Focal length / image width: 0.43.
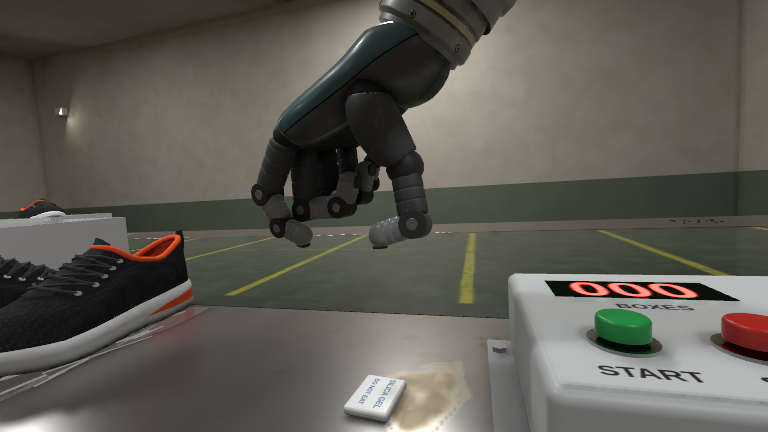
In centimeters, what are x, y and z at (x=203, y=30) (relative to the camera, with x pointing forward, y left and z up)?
(400.4, 211.9, 217.7)

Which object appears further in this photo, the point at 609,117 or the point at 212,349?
the point at 609,117

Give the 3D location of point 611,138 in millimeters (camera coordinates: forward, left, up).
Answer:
(3004, -2003, 682)

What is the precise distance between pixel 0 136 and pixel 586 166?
22.998ft

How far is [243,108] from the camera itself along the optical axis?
3951 millimetres

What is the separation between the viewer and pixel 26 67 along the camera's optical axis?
15.581 feet

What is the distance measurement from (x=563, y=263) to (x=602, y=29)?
3324 mm

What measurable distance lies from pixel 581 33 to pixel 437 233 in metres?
3.00

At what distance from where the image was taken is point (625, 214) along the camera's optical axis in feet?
9.91

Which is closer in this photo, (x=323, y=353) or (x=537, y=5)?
(x=323, y=353)

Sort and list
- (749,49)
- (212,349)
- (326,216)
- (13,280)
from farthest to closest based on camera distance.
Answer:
(749,49) > (13,280) > (212,349) > (326,216)

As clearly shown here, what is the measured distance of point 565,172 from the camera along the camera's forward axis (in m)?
3.12

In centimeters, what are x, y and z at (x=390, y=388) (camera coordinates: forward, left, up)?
(22.7, -0.4, -11.5)

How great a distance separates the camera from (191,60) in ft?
13.39

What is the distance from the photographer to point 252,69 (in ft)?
12.72

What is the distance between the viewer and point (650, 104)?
114.44 inches

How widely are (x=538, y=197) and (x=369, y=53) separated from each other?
334.9 cm

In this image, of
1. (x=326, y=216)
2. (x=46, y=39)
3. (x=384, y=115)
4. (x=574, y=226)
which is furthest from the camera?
(x=46, y=39)

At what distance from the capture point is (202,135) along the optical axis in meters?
4.13

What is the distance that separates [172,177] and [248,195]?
1127 millimetres

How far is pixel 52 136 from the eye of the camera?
479.4 centimetres

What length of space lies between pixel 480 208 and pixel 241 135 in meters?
2.83
